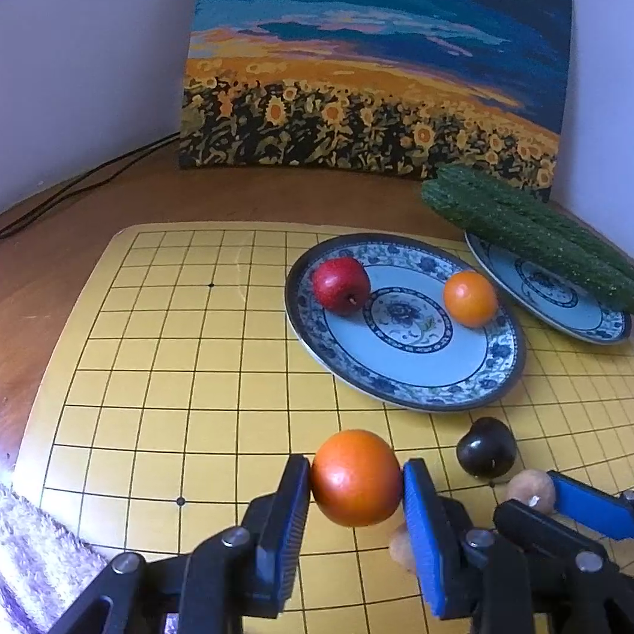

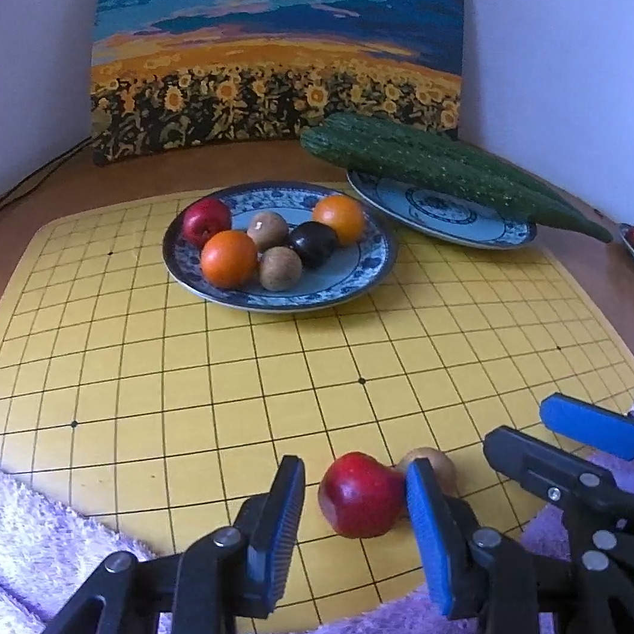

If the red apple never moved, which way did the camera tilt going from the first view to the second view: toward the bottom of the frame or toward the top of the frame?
toward the top of the frame

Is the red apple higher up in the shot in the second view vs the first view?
no

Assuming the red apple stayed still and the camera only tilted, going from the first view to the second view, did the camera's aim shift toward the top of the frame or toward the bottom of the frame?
toward the top of the frame

